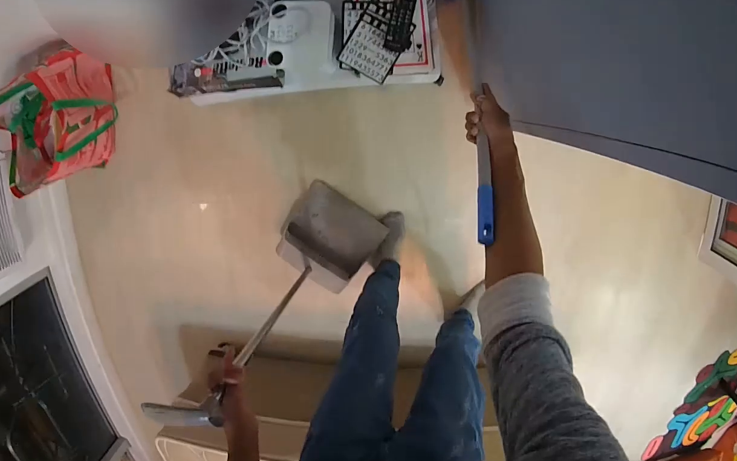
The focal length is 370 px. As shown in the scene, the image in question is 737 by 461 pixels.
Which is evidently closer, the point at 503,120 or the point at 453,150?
the point at 503,120

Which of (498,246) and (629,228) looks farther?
(629,228)

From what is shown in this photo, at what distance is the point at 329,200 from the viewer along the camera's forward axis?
1.020 m

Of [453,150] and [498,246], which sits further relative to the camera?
[453,150]

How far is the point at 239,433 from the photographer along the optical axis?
16.75 inches

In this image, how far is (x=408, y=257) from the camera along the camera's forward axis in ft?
3.532

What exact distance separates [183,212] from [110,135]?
1.185ft

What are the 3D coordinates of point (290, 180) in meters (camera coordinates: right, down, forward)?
(-0.225, -0.143, 1.047)

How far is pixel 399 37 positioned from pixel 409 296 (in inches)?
28.37

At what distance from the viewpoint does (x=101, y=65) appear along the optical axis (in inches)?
33.93

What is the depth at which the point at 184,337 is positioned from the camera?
1.274 metres

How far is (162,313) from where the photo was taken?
1212 millimetres

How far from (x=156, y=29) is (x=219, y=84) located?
1.103ft

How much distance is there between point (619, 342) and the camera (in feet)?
3.408

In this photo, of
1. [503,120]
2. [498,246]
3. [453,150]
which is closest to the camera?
[498,246]

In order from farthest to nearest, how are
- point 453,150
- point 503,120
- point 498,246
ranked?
1. point 453,150
2. point 503,120
3. point 498,246

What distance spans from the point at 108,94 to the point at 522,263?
3.986ft

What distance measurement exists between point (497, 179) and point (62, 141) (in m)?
0.969

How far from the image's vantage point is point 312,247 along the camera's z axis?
0.968 meters

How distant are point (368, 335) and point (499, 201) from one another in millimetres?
364

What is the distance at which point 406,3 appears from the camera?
0.678 metres

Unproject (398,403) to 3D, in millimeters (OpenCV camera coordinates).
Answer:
(57, 327, 647)

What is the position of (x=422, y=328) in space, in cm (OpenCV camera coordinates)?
(16.7, 30.2, 110.5)
